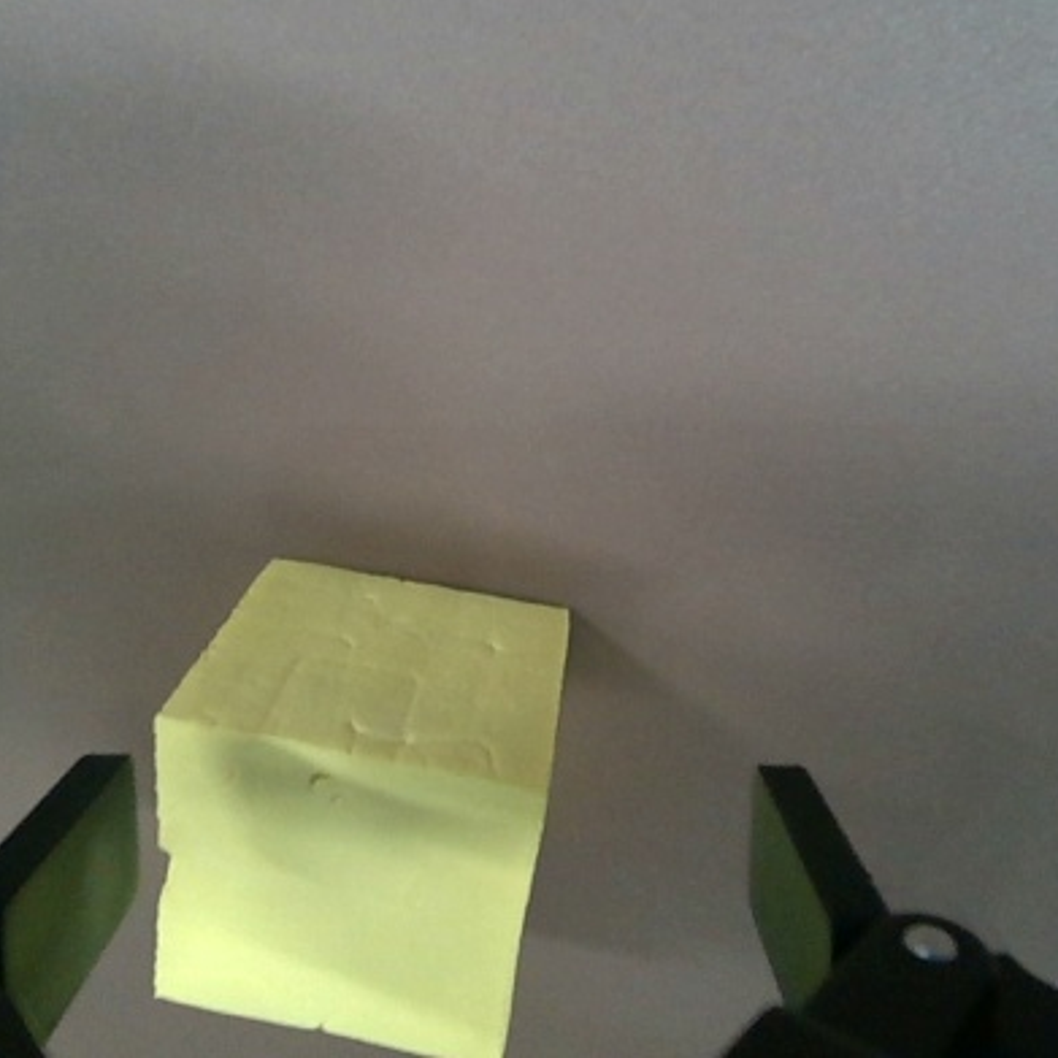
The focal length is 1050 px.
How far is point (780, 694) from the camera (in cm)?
21.5
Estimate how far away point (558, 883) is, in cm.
23.5
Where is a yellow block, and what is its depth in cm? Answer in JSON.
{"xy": [355, 740], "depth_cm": 16.7}
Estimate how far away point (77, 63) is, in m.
0.19
